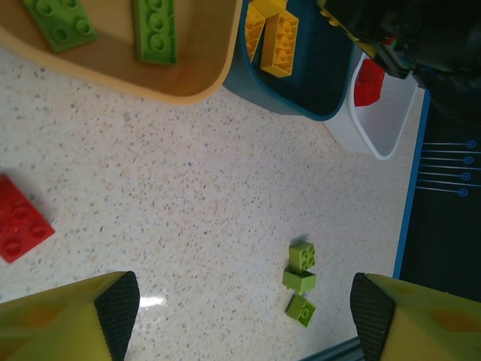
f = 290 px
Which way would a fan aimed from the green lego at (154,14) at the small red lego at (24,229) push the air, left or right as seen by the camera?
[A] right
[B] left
B
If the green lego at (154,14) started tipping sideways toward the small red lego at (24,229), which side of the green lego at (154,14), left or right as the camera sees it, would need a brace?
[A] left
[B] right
A
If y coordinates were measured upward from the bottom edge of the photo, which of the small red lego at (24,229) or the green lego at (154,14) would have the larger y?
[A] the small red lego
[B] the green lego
B
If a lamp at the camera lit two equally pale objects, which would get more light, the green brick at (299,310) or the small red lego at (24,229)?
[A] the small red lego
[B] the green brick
A
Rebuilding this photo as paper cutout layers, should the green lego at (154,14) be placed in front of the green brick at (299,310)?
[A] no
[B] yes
B
